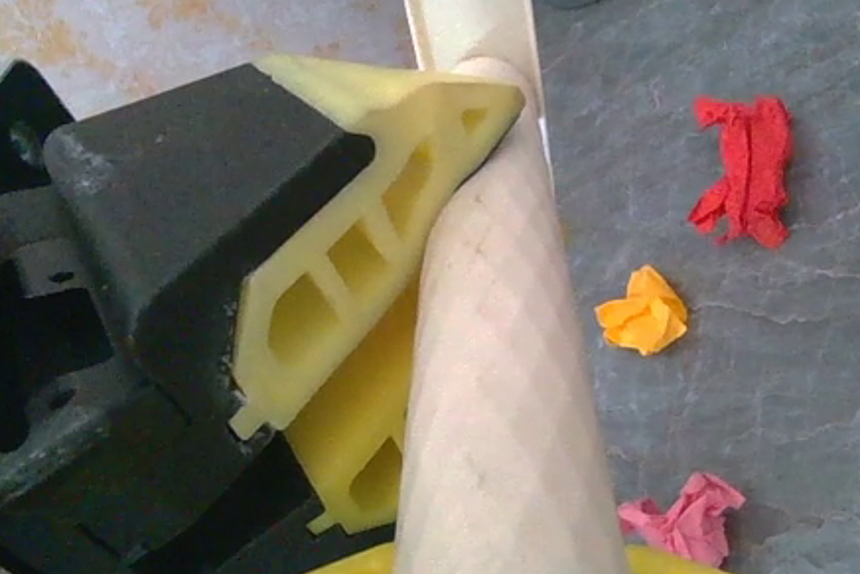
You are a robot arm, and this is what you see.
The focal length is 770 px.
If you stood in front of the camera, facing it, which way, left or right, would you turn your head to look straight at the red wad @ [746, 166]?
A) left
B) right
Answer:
A
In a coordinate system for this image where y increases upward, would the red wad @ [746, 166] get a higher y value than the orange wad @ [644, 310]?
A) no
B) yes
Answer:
B
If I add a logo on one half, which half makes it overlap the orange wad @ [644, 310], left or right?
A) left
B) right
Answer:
B
